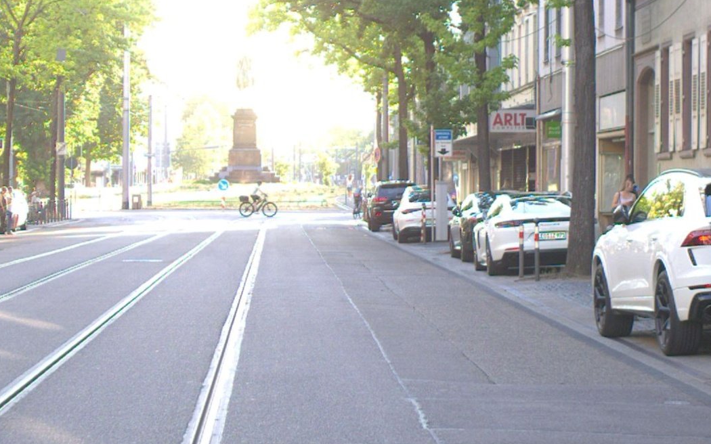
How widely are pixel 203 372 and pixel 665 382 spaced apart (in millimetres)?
3678

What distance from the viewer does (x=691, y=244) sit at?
21012 mm

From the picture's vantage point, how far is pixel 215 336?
22694mm

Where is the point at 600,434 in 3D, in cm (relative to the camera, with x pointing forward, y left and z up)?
(1431, -151, -130)

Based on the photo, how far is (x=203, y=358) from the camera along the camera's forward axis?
19.9 m

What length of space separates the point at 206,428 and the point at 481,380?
14.0ft

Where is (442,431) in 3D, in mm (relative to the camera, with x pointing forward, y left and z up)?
(14396, -538, -1290)

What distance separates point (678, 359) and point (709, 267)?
97 centimetres

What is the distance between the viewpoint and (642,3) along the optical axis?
6077cm

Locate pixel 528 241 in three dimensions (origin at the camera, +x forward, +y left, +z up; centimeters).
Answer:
(3891, -290, -33)

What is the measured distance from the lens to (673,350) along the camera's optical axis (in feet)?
71.7

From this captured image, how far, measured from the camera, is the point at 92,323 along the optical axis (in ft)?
80.8

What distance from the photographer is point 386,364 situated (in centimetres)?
1926

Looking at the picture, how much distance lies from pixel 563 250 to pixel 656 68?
65.8ft

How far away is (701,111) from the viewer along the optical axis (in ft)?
168

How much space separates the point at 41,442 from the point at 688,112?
1640 inches

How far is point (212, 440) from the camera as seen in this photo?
13.6 m
